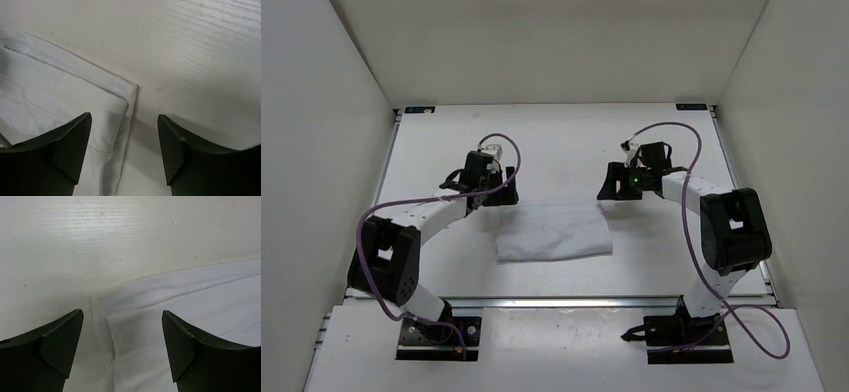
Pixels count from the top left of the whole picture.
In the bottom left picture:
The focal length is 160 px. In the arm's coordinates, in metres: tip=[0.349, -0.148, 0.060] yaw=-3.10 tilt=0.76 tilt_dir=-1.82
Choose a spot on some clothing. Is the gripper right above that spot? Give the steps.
Clothing: at (171, 302)
Spot straight below the gripper: (112, 302)
Offset right in the picture ≈ 0.080 m
Offset up in the picture ≈ -0.004 m
Picture right, in the arm's axes = (cos(yaw), sin(yaw)) = (cos(-3.10), sin(-3.10)) = (-0.999, -0.042)
Picture up, in the arm's axes = (-sin(yaw), cos(yaw)) = (0.042, -0.999)
Move = offset right × picture right + offset up × picture up = 0.080 × (-0.999, -0.042) + (-0.004) × (0.042, -0.999) = (-0.080, 0.001) m
Target = tip + move = (0.349, -0.148) + (-0.080, 0.001) = (0.269, -0.147) m
Distance to move = √((-0.080)² + 0.001²) = 0.080 m
Lined up (within 0.02 m)? 0.080 ≥ 0.02, so no
